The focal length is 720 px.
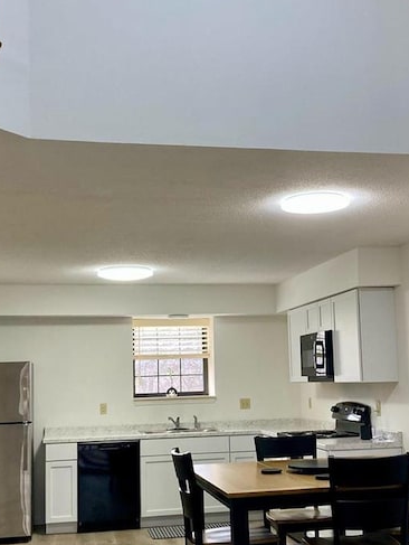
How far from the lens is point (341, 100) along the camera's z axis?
3.15 metres

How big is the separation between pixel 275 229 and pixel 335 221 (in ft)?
1.38

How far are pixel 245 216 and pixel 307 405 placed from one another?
362 centimetres

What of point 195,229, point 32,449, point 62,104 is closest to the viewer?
point 62,104

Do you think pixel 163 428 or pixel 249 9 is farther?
pixel 163 428

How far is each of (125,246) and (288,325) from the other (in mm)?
2646

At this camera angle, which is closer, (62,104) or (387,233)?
(62,104)

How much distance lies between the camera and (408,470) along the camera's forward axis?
3.09 metres

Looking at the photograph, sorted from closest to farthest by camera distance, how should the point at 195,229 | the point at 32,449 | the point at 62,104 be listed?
the point at 62,104
the point at 195,229
the point at 32,449

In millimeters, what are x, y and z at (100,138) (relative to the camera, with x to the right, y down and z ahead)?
(-417, -535, 2924)

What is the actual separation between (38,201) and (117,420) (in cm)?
396

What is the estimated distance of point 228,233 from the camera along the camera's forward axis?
15.9ft

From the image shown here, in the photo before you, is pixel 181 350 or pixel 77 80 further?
pixel 181 350

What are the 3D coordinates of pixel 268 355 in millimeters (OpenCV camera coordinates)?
(703, 905, 7823)

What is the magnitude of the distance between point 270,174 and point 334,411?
3.54 metres

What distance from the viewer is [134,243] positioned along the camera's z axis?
16.7ft

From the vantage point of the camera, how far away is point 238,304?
738 centimetres

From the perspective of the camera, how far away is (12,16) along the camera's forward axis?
288cm

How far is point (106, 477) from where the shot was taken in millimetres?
6621

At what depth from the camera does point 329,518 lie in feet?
12.0

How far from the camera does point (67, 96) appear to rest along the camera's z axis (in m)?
2.92

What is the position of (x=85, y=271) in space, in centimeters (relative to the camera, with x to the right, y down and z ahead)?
(-102, -1, 621)

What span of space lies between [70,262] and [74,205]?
1.82 metres
